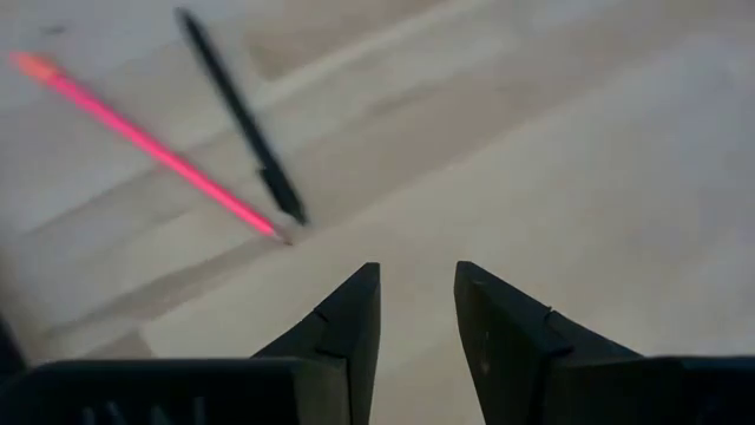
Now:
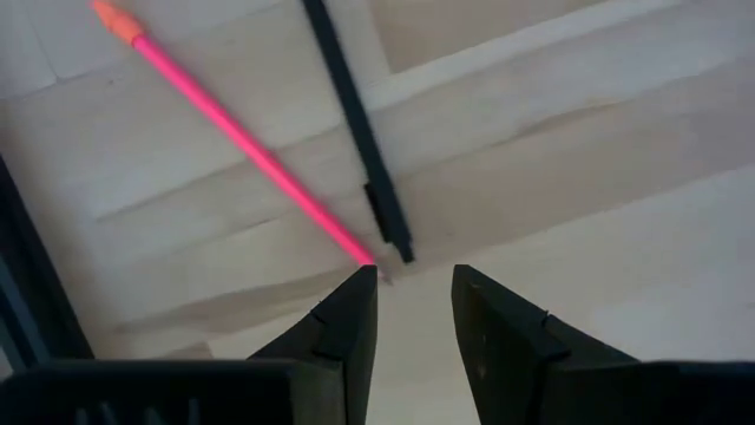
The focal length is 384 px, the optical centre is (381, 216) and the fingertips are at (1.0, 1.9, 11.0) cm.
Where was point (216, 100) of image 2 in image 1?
[128, 120]
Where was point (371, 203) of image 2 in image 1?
[267, 183]
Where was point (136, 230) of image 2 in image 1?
[66, 236]
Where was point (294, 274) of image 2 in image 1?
[210, 253]
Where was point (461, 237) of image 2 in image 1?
[346, 199]
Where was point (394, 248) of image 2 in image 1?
[291, 216]
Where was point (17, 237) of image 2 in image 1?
out of view
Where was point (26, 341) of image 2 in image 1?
out of view
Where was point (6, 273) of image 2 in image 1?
out of view
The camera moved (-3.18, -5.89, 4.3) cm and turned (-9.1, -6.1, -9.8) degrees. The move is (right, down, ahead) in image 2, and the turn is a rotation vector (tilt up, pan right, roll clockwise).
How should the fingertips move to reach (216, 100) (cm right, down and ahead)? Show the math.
Same point in image 1: (128, 120)
Lens distortion: small
Corrected for the turn = (128, 120) rotated by (9.1, 6.1, 9.8) degrees = (194, 21)
Parallax in y = 21 - 100 = -79 px
Pixels from centre = 21 - 216 = -195 px
Depth = (focal length * move down - pixels from centre * move ahead) / parallax = (384 * (-5.89) - (-195) * 4.3) / (-79) = (-2261.76 - (-838.5)) / (-79) = -1423.26 / (-79) = 18.0 cm
Right of the camera = (x - centre x) * depth / focal length = (216 - 381) * 18.0 / 384 = -7.7 cm
Down from the camera = (y - centre y) * depth / focal length = (100 - 216) * 18.0 / 384 = -5.4 cm
Offset = (right, down, depth) - fingertips = (-7.7, -5.4, 18.0) - (1.0, 1.9, 11.0) = (-8.7, -7.3, 7.0) cm
Between the fingers? no
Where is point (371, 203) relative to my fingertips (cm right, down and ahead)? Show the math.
Same point in image 1: (267, 183)
Lens distortion: small
Corrected for the turn = (267, 183) rotated by (9.1, 6.1, 9.8) degrees = (320, 106)
Parallax in y = 106 - 203 = -97 px
Pixels from centre = 106 - 216 = -110 px
Depth = (focal length * move down - pixels from centre * move ahead) / parallax = (384 * (-5.89) - (-110) * 4.3) / (-97) = (-2261.76 - (-473)) / (-97) = -1788.76 / (-97) = 18.4 cm
Right of the camera = (x - centre x) * depth / focal length = (371 - 381) * 18.4 / 384 = -0.5 cm
Down from the camera = (y - centre y) * depth / focal length = (203 - 216) * 18.4 / 384 = -0.6 cm
Offset = (right, down, depth) - fingertips = (-0.5, -0.6, 18.4) - (1.0, 1.9, 11.0) = (-1.5, -2.5, 7.4) cm
Between the fingers? no
